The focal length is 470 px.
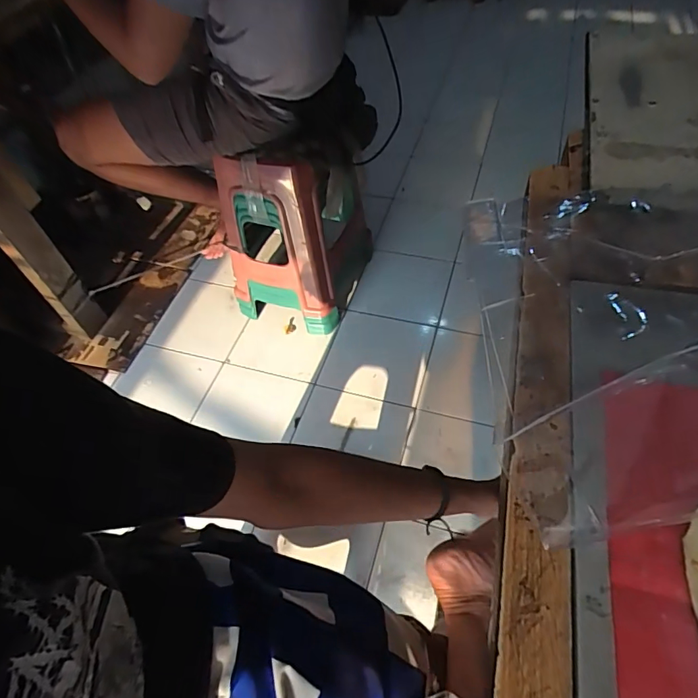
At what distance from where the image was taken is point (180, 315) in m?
1.551

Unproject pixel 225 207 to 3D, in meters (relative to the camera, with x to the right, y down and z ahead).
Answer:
(-0.318, -0.366, 1.210)

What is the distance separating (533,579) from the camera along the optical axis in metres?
0.241

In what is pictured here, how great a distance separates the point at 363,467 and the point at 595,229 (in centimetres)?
29.6

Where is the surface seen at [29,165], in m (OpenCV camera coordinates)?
(-1.112, -0.638, 1.635)

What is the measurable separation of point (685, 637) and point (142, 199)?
164.0cm

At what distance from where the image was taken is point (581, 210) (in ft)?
1.289

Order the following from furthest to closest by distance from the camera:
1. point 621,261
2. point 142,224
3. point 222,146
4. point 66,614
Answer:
point 142,224
point 222,146
point 621,261
point 66,614

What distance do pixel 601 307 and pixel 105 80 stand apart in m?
1.361

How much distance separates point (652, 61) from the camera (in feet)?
1.749

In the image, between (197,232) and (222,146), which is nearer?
(222,146)

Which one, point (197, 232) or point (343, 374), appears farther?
point (197, 232)

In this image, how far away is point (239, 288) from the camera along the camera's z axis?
56.40 inches

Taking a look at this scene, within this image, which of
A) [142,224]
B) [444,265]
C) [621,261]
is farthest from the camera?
[142,224]

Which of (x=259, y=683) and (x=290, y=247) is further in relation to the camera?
(x=290, y=247)

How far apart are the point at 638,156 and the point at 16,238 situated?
52.36 inches

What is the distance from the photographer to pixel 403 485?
0.484 metres

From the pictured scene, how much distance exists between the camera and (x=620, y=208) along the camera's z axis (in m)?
0.392

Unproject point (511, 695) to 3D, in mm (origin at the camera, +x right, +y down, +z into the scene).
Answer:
(74, 157, 213)

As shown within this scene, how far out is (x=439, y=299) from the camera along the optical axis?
59.07 inches

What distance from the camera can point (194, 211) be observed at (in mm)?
1794

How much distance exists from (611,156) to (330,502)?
412mm

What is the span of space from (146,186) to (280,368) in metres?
0.599
